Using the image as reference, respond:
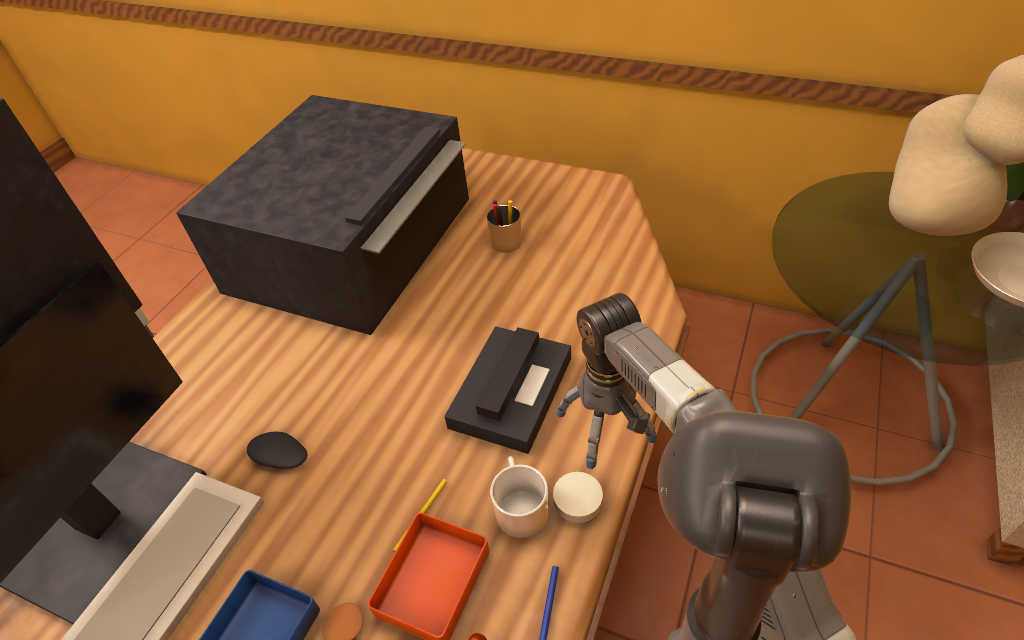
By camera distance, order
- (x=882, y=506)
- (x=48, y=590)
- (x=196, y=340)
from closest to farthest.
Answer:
(x=48, y=590)
(x=196, y=340)
(x=882, y=506)

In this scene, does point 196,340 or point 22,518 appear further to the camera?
point 196,340

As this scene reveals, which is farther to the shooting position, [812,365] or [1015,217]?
[812,365]

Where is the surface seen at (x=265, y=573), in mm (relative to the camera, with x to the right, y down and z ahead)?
(-438, 451, 1195)

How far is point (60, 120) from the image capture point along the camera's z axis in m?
3.490

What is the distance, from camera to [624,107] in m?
2.199

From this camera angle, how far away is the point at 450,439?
136.0 cm

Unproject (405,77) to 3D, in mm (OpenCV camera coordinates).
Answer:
(-389, -885, 2452)

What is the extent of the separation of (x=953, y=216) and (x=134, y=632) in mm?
1756

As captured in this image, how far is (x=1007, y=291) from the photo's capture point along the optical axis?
5.211 feet

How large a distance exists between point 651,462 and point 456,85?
57.46 inches

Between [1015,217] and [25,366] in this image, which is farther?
[1015,217]

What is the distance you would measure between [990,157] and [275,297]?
160.5 cm

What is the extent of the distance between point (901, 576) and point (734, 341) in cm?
90.6

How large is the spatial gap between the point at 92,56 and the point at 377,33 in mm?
1598

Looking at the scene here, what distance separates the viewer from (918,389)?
223.8 centimetres

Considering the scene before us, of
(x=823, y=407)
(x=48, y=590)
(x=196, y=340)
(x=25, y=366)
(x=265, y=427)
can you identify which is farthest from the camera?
(x=823, y=407)

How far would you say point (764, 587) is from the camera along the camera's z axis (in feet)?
1.316

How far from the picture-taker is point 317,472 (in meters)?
1.330

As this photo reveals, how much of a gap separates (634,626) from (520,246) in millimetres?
1055

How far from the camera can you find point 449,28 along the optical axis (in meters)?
2.242

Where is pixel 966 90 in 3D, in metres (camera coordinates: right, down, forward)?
(1.204, -0.608, 1.780)

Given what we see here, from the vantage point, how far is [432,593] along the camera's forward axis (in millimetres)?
1146
